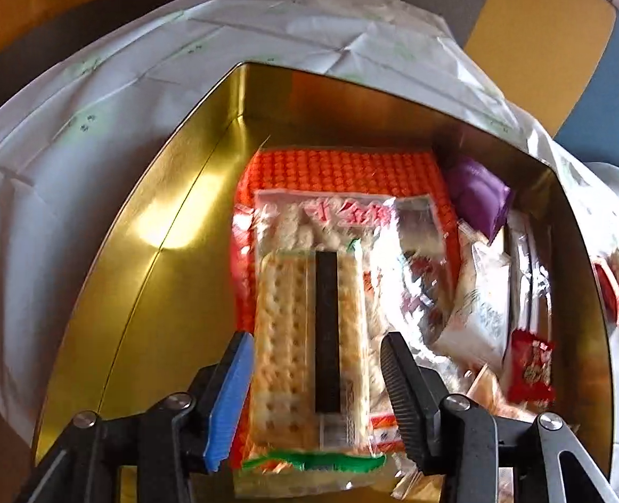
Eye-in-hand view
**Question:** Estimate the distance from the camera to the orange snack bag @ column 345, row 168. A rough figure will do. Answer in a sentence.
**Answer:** I'd say 22 cm.

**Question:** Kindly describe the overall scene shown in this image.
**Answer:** A shiny gold container with angled sides holds an assortment of wrapped snacks, including a pack of crackers, a red package and a purple packet. The container rests on a pale, crinkled covering, and the two dark jaws of a gripper extend into view from the bottom of the image.

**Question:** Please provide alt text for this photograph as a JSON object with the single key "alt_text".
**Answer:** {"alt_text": "A robotic gripper above a gold-coloured container holding assorted packaged snacks"}

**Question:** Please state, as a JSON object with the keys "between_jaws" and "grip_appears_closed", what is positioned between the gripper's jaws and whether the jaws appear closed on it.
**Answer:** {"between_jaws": "clear-wrapped pack of crackers", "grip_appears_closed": false}

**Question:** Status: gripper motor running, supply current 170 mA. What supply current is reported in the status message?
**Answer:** 170 mA

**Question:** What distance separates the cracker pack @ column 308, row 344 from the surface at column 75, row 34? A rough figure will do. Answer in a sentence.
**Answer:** That's roughly 57 cm.

